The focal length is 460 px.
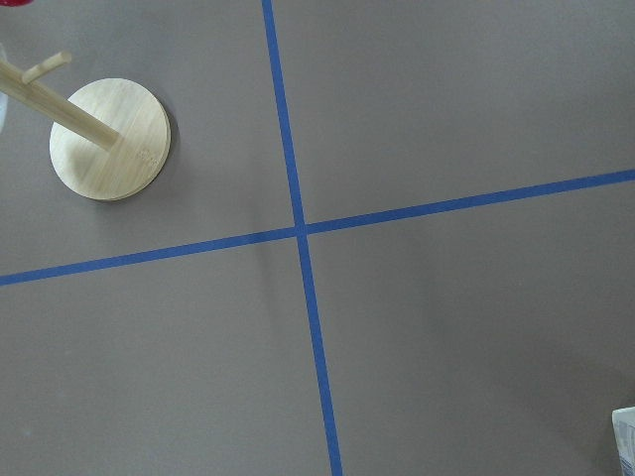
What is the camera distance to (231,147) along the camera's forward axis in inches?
18.42

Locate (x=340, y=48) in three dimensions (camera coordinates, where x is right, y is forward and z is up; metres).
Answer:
(0.023, 0.466, 0.195)

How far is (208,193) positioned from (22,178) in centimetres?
20.8

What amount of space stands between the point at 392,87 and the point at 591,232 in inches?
9.07

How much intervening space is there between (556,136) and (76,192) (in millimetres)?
472

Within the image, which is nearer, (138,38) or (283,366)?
(283,366)

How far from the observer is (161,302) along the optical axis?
45.9 cm

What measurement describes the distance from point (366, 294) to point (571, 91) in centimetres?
27.3

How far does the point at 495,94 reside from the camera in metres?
0.444

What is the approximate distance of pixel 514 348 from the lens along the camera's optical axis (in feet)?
1.371

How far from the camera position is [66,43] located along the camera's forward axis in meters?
0.502

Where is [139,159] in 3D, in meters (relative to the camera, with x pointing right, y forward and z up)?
(-0.179, 0.463, 0.082)

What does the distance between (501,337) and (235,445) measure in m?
0.267

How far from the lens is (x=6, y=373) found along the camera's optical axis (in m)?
0.469

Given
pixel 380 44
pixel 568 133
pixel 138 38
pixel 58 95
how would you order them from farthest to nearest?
pixel 138 38 → pixel 380 44 → pixel 568 133 → pixel 58 95

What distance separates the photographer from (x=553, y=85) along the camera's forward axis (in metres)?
0.439

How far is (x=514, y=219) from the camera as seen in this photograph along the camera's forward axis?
430 mm

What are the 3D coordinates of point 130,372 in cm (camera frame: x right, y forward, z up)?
(-18.5, 45.5, -13.0)

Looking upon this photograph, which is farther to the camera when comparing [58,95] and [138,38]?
[138,38]

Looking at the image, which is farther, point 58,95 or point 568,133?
point 568,133

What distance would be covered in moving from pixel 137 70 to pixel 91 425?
0.366m

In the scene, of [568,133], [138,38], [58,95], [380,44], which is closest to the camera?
[58,95]

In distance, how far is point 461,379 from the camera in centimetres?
42.0
